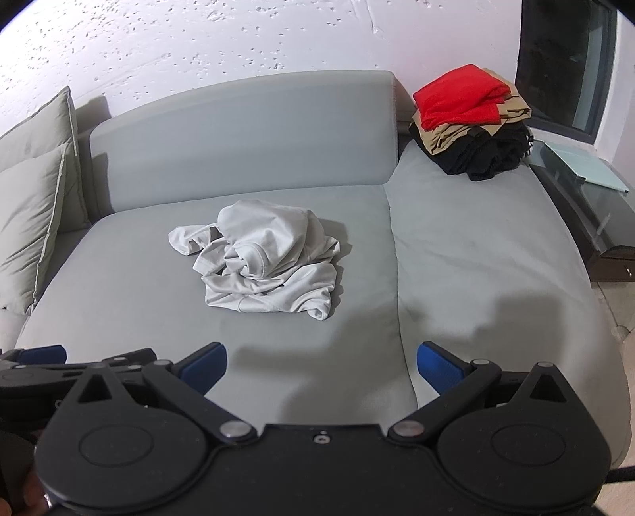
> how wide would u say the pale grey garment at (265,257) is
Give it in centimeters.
16.6 cm
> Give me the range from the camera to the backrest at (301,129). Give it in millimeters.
598 mm
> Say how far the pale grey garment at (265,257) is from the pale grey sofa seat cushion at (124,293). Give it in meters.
0.326 m
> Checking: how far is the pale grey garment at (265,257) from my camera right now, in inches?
15.5 in
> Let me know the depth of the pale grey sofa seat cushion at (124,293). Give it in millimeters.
474 mm
